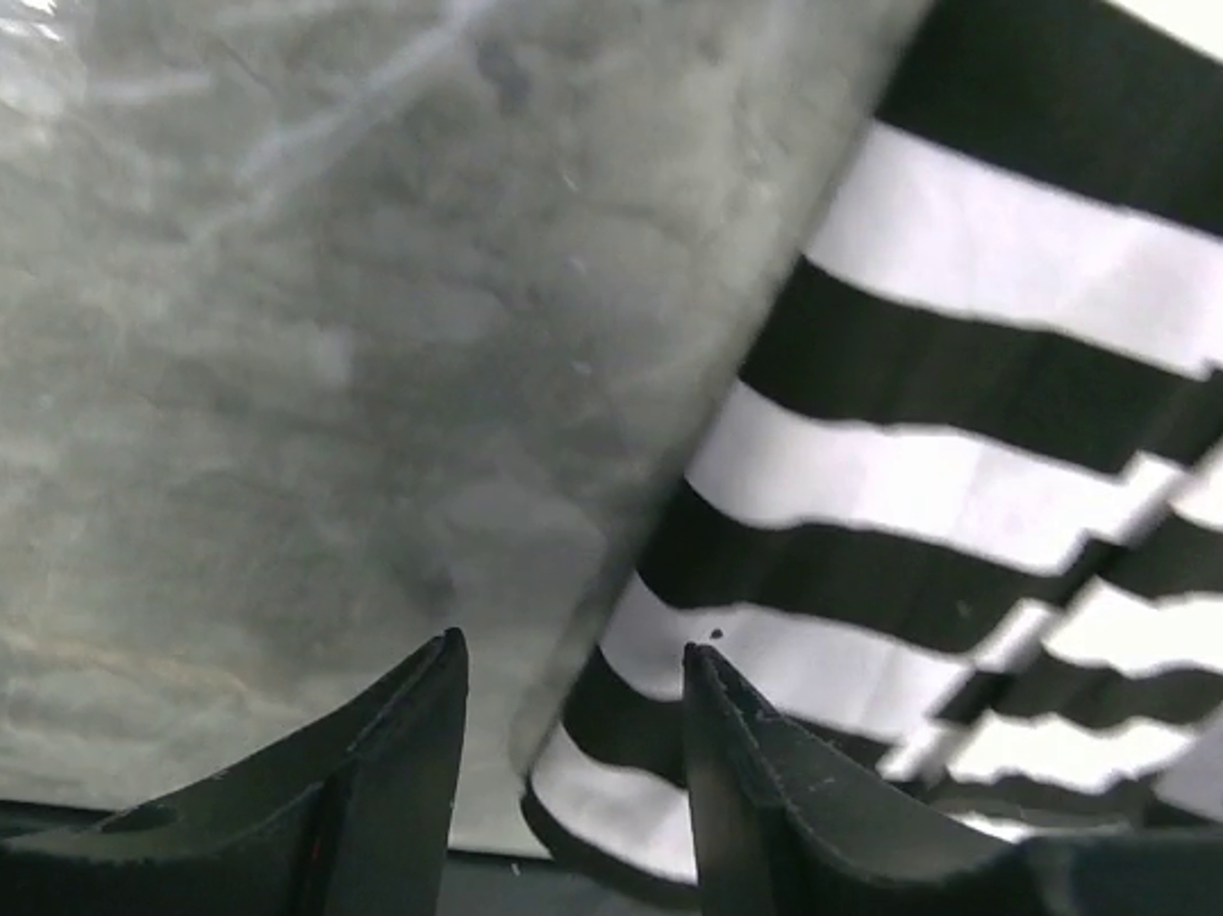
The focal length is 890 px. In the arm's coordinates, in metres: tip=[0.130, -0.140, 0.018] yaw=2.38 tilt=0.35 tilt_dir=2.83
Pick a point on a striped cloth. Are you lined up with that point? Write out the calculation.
Striped cloth: pixel (1003, 512)
Spot straight below the gripper: (553, 605)
Error right in the image ≈ 0.074 m
Error up in the image ≈ 0.018 m
Image right, in the arm's axes = (cos(yaw), sin(yaw)) = (cos(2.38), sin(2.38)) = (-0.724, 0.690)
Image up, in the arm's axes = (-sin(yaw), cos(yaw)) = (-0.690, -0.724)
Move = error right × image right + error up × image up = 0.074 × (-0.724, 0.690) + 0.018 × (-0.690, -0.724) = (-0.066, 0.038) m
Target = tip + move = (0.130, -0.140) + (-0.066, 0.038) = (0.064, -0.102) m
Distance to move = √((-0.066)² + 0.038²) = 0.076 m
Lined up (within 0.02 m)? 0.076 ≥ 0.02, so no
